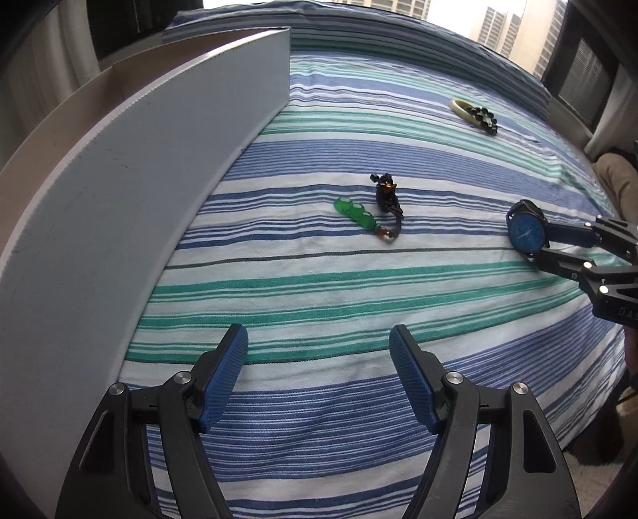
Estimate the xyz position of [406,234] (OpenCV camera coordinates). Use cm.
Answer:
(6.4, -2.1, 16.7)

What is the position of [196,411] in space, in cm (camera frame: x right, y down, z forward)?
(-3.9, 4.8, 6.2)

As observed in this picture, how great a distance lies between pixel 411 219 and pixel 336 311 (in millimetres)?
93

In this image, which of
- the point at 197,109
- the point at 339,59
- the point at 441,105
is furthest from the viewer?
the point at 339,59

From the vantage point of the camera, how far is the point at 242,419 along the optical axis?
0.10 meters

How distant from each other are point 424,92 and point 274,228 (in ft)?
1.25

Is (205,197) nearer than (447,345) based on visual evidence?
No

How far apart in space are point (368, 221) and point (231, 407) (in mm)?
143

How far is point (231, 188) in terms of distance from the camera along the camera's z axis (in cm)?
17.7

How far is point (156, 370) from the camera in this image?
0.363 ft

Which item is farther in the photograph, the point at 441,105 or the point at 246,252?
the point at 441,105

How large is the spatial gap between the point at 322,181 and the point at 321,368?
0.14 metres

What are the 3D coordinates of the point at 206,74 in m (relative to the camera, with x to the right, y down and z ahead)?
(-0.069, -0.118, 0.108)

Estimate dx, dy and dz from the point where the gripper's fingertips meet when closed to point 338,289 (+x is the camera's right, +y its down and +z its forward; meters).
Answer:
(0.013, -0.020, 0.013)

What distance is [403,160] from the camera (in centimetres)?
21.0

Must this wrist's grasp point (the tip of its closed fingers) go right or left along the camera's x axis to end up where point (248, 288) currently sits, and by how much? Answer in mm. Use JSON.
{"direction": "left", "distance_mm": 40}

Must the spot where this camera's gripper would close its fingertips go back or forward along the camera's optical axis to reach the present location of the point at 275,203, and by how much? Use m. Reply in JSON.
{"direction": "forward", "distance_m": 0.041}

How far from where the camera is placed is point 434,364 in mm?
82

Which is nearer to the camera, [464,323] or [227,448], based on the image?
[227,448]

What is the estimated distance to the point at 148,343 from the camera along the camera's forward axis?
0.387 feet

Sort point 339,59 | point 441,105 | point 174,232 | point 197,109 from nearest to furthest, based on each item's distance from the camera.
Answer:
point 197,109
point 174,232
point 441,105
point 339,59

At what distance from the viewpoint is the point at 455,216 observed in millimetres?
179

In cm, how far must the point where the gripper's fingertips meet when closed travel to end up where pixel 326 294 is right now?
2.2

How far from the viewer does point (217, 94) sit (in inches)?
5.09

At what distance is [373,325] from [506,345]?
104 millimetres

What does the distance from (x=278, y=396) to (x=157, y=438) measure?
3.16 inches

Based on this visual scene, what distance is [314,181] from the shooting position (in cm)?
18.4
